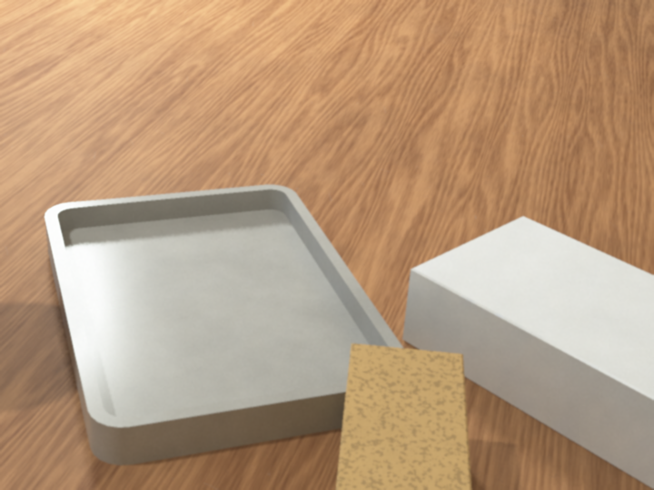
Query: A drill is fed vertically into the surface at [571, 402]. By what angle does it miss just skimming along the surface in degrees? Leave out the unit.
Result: 0
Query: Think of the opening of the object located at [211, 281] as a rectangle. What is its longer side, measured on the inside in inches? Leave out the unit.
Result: 7
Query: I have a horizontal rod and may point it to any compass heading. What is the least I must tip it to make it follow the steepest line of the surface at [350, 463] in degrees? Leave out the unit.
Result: 0
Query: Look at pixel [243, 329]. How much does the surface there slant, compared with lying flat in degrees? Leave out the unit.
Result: 0
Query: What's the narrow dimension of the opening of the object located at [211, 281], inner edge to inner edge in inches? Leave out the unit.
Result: 5
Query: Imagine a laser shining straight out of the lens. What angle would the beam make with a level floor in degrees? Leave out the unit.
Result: 29
